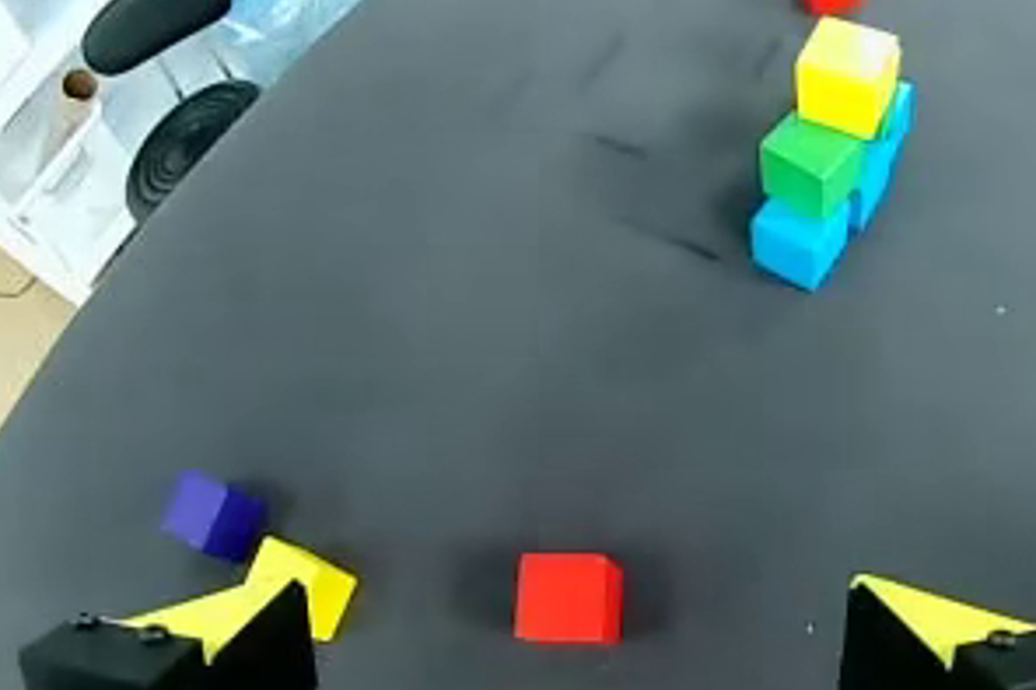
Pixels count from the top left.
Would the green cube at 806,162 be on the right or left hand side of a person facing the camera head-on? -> left
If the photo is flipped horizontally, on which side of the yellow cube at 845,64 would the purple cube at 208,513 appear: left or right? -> right
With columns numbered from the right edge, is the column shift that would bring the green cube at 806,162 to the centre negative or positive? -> positive
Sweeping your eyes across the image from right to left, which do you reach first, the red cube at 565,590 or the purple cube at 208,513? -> the red cube
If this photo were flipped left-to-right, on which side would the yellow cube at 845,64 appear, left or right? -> left
